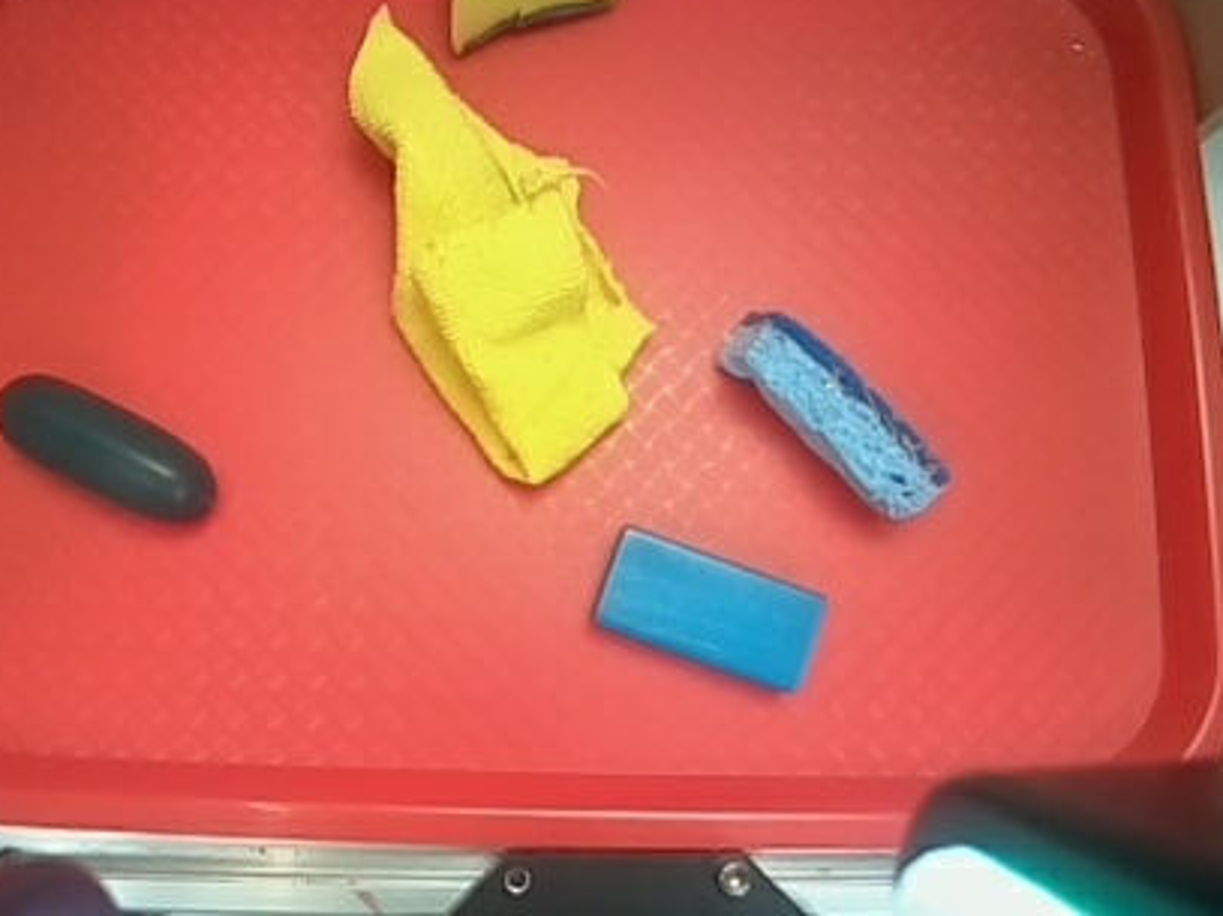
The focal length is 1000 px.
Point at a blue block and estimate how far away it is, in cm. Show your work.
Location: (707, 605)
Endpoints: (608, 574), (812, 648)
Size in pixels = √((812 − 608)² + (648 − 574)²) = 217 px
True size ≈ 6.2 cm
Depth = focal length × true size / size in pixels = 1000 × 6.2 / 217 = 28.6 cm
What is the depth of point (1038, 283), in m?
0.308
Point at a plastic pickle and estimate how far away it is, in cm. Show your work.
Location: (100, 448)
Endpoints: (2, 397), (214, 503)
Size in pixels = √((214 − 2)² + (503 − 397)²) = 237 px
True size ≈ 7.0 cm
Depth = focal length × true size / size in pixels = 1000 × 7.0 / 237 = 29.5 cm
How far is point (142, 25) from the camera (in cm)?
31.3
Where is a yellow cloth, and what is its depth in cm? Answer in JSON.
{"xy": [482, 283], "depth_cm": 27.0}
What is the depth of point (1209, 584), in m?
0.287
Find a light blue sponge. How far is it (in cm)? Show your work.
Location: (833, 412)
Endpoints: (740, 323), (933, 503)
Size in pixels = √((933 − 740)² + (503 − 323)²) = 264 px
True size ≈ 7.7 cm
Depth = focal length × true size / size in pixels = 1000 × 7.7 / 264 = 29.2 cm
